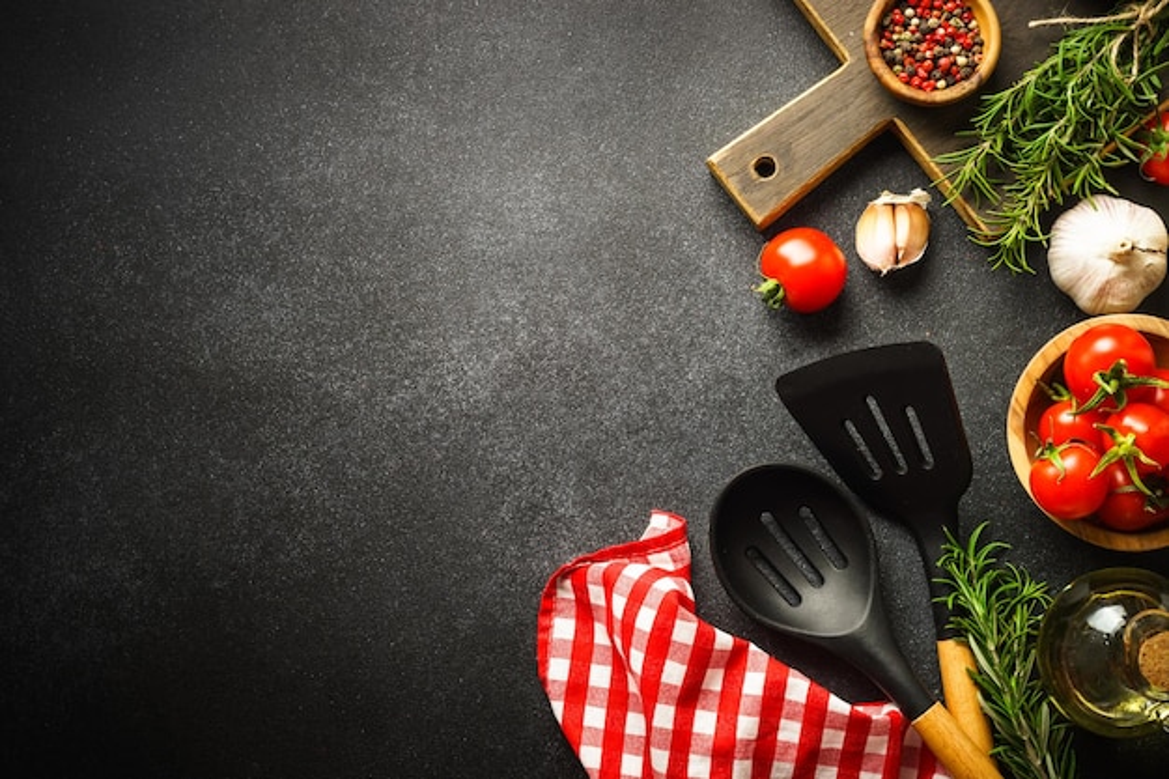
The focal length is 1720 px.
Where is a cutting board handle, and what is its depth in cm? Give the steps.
Pixel: (803, 142)
Opposite edges: (731, 195), (878, 88)
Apparent size = √((878 - 731)² + (195 - 88)²) = 182 px
Physical size ≈ 9.5 cm
Depth = focal length · physical size / apparent size = 1720 · 9.5 / 182 = 89.8 cm
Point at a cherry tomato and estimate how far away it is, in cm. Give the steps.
Pixel: (802, 269)
Opposite edges: (762, 273), (846, 266)
Apparent size = √((846 - 762)² + (273 - 266)²) = 84 px
Physical size ≈ 4.3 cm
Depth = focal length · physical size / apparent size = 1720 · 4.3 / 84 = 88.0 cm
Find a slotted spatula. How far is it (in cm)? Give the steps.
Pixel: (899, 466)
Opposite edges: (861, 350), (992, 742)
Apparent size = √((992 - 861)² + (742 - 350)²) = 413 px
Physical size ≈ 21.3 cm
Depth = focal length · physical size / apparent size = 1720 · 21.3 / 413 = 88.7 cm
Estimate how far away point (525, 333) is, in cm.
92.0
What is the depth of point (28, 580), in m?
0.926
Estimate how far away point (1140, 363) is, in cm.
81.6
